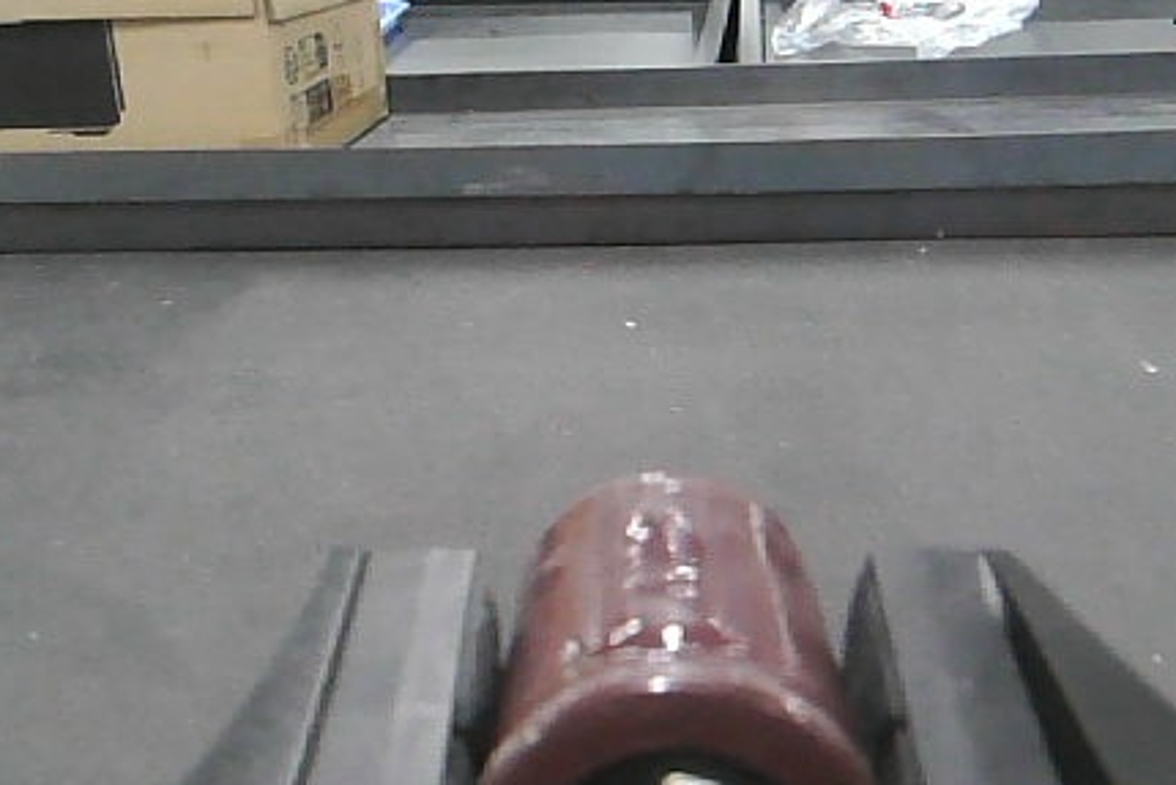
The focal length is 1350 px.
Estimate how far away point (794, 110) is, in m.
1.109
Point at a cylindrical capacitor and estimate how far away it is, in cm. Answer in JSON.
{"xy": [671, 737], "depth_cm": 9.1}
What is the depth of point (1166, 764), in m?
0.080
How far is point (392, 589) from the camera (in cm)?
10.2
